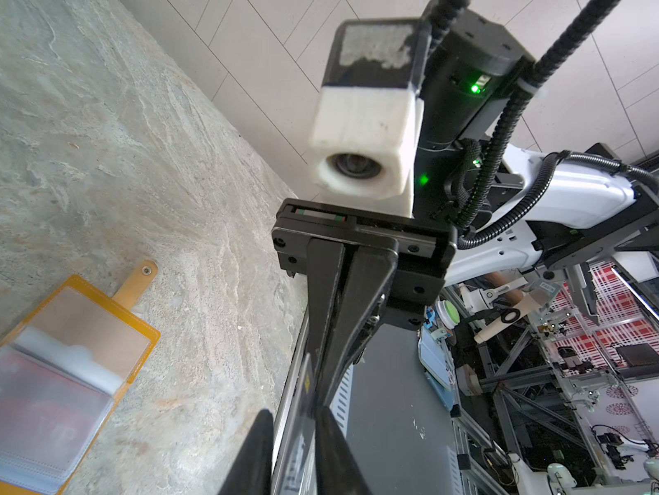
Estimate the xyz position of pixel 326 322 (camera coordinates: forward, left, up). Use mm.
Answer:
(134, 3, -35)

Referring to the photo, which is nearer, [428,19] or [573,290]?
[428,19]

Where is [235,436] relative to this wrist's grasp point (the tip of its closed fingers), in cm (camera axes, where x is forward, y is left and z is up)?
(21.6, 9.9, -15.5)

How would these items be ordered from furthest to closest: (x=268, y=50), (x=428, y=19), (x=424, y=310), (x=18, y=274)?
1. (x=268, y=50)
2. (x=18, y=274)
3. (x=424, y=310)
4. (x=428, y=19)

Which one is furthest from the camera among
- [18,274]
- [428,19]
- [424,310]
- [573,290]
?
[573,290]

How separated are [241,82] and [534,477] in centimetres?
129.2

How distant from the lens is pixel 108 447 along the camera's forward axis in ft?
0.703

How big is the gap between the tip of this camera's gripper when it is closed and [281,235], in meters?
0.094

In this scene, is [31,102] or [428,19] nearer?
[428,19]

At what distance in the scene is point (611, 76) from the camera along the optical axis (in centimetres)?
59.1

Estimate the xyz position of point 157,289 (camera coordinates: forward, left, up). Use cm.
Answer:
(31.6, 21.5, -4.9)

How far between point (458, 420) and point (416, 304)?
30.19 inches

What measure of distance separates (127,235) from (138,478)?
247mm

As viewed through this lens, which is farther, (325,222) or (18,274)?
(18,274)

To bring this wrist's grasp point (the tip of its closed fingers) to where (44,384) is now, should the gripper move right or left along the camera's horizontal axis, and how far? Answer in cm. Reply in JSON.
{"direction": "left", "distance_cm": 22.2}

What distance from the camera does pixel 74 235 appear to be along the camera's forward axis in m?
0.271

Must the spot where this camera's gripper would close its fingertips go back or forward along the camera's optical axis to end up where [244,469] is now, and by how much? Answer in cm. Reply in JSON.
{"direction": "back", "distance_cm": 2.9}

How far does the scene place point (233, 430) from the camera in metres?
0.307

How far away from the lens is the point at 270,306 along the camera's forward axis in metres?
0.450

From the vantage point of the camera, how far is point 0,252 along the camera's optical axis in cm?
21.6

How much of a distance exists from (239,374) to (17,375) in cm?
21.8

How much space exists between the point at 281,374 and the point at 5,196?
378 millimetres

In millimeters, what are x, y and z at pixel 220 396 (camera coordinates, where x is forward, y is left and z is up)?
(314, 134, -171)

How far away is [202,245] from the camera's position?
0.400m

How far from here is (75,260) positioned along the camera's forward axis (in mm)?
261

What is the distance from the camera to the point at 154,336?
11.12 inches

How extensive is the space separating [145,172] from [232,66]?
376 millimetres
